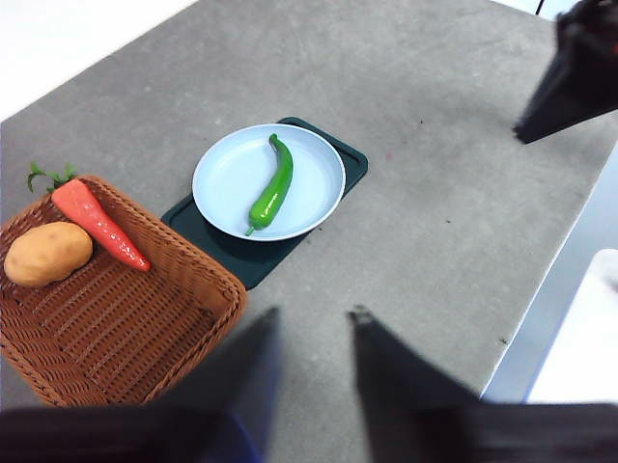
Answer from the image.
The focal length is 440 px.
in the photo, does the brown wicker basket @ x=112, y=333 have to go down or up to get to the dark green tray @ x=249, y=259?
up
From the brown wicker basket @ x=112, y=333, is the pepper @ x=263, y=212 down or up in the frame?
up
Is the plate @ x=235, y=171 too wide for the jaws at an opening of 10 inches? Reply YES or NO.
NO
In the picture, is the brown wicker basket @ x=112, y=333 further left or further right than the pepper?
left
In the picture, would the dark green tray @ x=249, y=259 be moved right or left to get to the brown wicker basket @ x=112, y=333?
left
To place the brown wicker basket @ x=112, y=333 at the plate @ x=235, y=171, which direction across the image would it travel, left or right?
right
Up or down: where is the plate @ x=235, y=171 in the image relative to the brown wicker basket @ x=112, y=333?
up
